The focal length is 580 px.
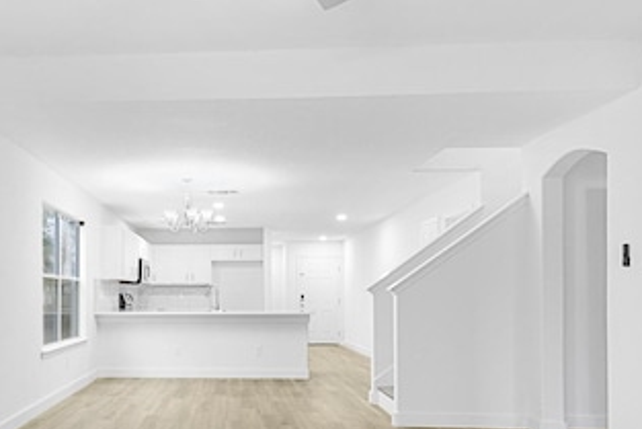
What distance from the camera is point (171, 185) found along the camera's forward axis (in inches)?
264

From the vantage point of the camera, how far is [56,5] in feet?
9.90

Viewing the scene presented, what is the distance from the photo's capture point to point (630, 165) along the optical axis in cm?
419

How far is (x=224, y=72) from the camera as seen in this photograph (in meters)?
3.81

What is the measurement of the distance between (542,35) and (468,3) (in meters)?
0.76

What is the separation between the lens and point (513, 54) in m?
4.08

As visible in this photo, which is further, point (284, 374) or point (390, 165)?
point (284, 374)

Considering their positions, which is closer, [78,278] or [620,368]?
[620,368]

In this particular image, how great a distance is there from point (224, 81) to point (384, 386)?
383 cm

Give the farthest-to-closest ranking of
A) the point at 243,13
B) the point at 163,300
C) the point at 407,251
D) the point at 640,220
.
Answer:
the point at 163,300 > the point at 407,251 > the point at 640,220 > the point at 243,13

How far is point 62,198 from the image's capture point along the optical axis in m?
5.82

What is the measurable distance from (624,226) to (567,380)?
5.86 ft

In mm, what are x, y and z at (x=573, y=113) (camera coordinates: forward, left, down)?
(4625, -1659, -649)

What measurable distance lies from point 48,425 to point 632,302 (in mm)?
4341

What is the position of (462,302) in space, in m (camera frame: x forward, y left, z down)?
(5.23, -1.13, 0.77)

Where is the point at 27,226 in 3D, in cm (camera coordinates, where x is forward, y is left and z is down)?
(473, 257, 9)

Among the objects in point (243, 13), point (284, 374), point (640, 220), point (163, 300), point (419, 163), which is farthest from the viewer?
point (163, 300)

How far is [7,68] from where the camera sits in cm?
358

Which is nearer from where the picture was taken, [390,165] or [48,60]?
[48,60]

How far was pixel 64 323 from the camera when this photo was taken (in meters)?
6.28

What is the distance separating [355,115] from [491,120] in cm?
97

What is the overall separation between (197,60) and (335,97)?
0.91 metres

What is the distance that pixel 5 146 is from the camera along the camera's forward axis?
4.27 metres
